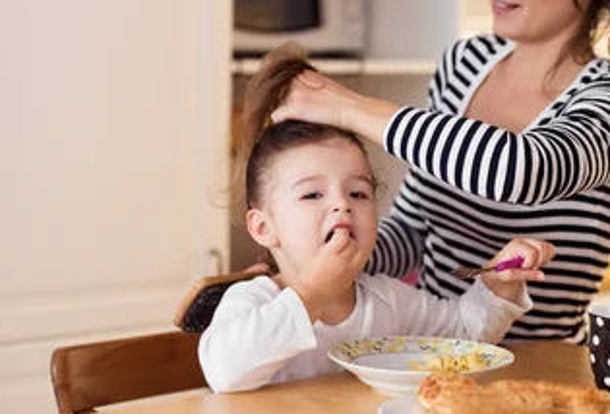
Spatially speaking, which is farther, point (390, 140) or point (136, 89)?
point (136, 89)

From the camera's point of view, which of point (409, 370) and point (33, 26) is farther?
point (33, 26)

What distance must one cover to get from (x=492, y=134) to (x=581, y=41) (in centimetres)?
39

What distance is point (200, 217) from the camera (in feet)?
10.5

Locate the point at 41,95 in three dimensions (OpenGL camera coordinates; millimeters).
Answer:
(-471, 199, -2942)

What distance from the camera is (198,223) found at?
3189 millimetres

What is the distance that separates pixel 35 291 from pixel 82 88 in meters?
0.38

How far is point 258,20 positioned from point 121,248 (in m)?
0.63

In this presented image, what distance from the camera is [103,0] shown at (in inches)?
118

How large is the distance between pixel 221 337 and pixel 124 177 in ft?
4.55

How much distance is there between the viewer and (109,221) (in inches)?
121

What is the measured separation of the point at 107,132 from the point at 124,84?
0.10 metres

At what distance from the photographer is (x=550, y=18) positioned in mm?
2215

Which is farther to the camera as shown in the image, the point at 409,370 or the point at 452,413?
the point at 409,370

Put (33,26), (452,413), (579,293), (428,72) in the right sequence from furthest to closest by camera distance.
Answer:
1. (428,72)
2. (33,26)
3. (579,293)
4. (452,413)

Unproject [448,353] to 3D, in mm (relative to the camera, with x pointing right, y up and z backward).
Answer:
(162, -166, -1837)

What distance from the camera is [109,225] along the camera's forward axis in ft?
10.1

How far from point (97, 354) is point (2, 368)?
1.03m

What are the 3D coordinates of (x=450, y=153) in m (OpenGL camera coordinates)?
(0.17, 0.06, -1.93)

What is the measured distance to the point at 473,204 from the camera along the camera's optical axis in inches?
90.5

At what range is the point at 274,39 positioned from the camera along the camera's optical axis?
345 centimetres

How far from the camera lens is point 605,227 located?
226 centimetres

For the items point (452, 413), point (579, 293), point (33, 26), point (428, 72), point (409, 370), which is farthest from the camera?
point (428, 72)
